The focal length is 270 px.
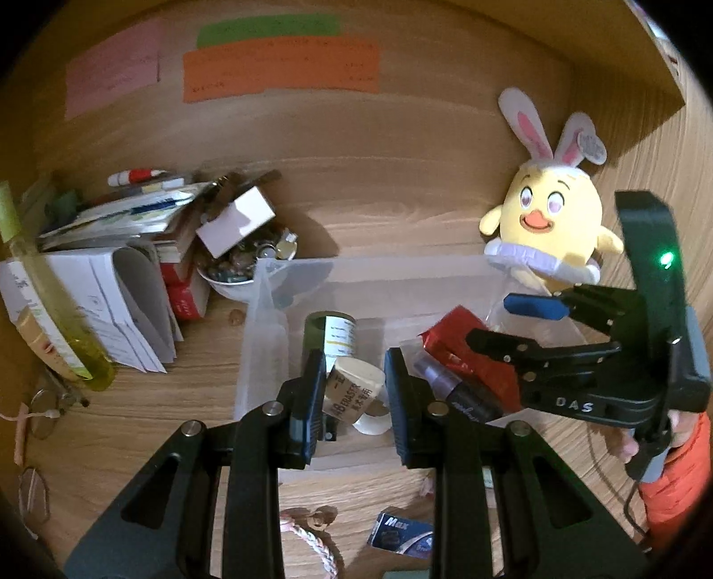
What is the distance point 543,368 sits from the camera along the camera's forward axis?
0.120m

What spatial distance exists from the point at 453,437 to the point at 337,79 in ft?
1.008

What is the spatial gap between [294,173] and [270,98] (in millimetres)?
91

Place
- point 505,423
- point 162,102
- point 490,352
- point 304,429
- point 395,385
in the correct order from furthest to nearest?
point 162,102
point 490,352
point 505,423
point 395,385
point 304,429

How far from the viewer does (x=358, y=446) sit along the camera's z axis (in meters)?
0.178

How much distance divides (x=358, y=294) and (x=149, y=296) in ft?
0.614

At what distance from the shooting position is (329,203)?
0.317 meters

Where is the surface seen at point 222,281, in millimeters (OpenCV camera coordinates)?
(-124, -6, 233)

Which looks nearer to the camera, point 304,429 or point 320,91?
point 304,429

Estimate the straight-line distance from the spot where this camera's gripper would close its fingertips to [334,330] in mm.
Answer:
63

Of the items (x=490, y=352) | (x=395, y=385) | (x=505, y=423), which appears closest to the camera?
(x=395, y=385)

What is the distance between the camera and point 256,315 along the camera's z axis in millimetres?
171

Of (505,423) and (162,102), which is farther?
(162,102)

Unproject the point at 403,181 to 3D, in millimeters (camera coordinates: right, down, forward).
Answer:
(59, -133, 320)

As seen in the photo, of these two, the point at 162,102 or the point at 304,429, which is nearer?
the point at 304,429

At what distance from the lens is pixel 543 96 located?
256 mm

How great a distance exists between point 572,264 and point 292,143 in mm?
348

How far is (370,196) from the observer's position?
0.323 meters

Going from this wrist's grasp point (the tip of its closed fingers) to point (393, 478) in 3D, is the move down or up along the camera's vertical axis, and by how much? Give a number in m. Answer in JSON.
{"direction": "down", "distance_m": 0.100}

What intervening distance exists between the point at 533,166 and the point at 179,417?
46.9cm

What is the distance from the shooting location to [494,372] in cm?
20.3

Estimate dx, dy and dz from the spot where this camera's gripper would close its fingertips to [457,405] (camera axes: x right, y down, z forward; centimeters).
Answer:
(7.8, 5.6, 5.5)

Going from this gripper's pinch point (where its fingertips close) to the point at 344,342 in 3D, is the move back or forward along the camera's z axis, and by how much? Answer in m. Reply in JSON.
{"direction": "forward", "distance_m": 0.060}

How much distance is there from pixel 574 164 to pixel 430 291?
0.895ft

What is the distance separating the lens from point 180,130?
0.689ft

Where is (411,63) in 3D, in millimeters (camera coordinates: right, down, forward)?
(62, -249, 223)

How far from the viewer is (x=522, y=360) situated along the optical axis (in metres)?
0.131
